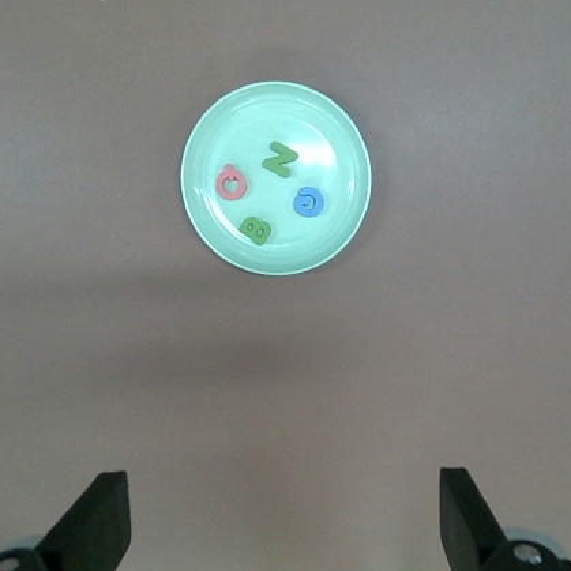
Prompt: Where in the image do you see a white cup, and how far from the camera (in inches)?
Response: I don't see a white cup.

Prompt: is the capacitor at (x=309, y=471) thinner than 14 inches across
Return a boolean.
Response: I don't see a capacitor.

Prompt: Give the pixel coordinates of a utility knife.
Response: I don't see any utility knife in this image.

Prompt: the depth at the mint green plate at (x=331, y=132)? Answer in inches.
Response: 21.9 inches

